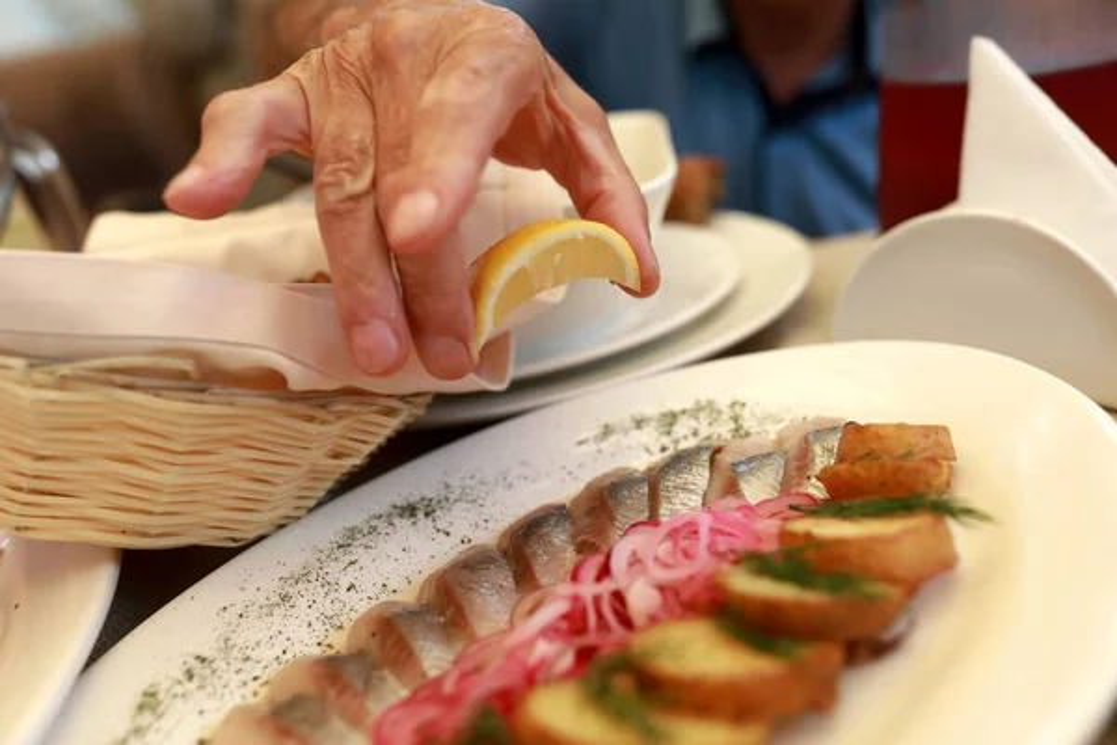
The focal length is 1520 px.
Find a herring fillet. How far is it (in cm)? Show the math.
Position in the image: (509, 576)
Endpoints: (213, 744), (838, 419)
Span in pixels = √((838 - 213)² + (744 - 419)²) = 704 px
Real span ≈ 19.3 cm
Depth = focal length × real span / span in pixels = 1520 × 19.3 / 704 = 41.7 cm
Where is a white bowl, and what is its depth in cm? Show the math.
Position in the image: (656, 190)
Endpoints: (553, 338), (659, 114)
Span in pixels = √((659 - 553)² + (338 - 114)²) = 248 px
Real span ≈ 9.5 cm
Depth = focal length × real span / span in pixels = 1520 × 9.5 / 248 = 58.2 cm
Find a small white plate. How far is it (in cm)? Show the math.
Position in the image: (684, 347)
Endpoints: (412, 425), (810, 254)
Span in pixels = √((810 - 412)² + (425 - 254)²) = 433 px
Real span ≈ 17.0 cm
Depth = focal length × real span / span in pixels = 1520 × 17.0 / 433 = 59.7 cm
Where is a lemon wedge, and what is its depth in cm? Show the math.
Position in the image: (546, 267)
Endpoints: (471, 293), (626, 241)
Span in pixels = √((626 - 471)² + (293 - 241)²) = 163 px
Real span ≈ 4.7 cm
Depth = focal length × real span / span in pixels = 1520 × 4.7 / 163 = 43.8 cm
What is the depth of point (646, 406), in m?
0.516
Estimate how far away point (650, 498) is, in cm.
44.5
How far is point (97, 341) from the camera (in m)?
0.418
